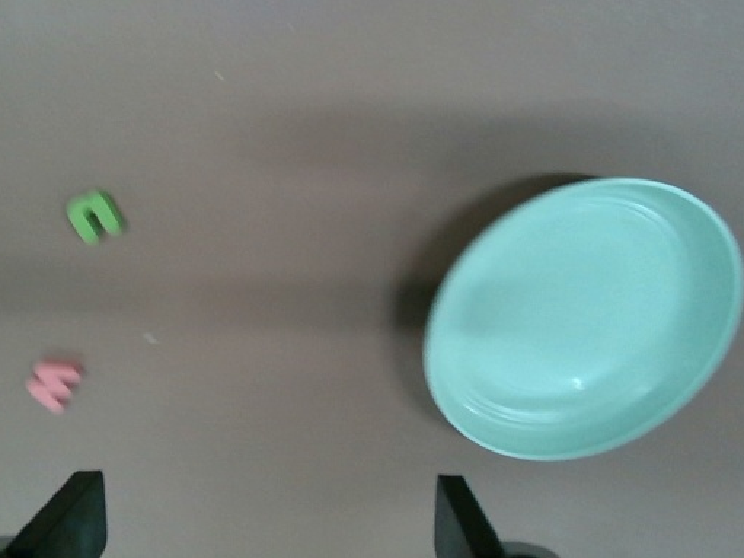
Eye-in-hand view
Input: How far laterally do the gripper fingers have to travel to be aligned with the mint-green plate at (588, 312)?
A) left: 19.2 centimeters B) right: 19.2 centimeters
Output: B)
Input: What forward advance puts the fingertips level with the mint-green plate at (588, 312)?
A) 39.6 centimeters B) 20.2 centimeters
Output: B)
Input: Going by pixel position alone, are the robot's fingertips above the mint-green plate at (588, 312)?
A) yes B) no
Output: B)
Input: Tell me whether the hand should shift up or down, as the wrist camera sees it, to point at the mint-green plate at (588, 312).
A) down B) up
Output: B)
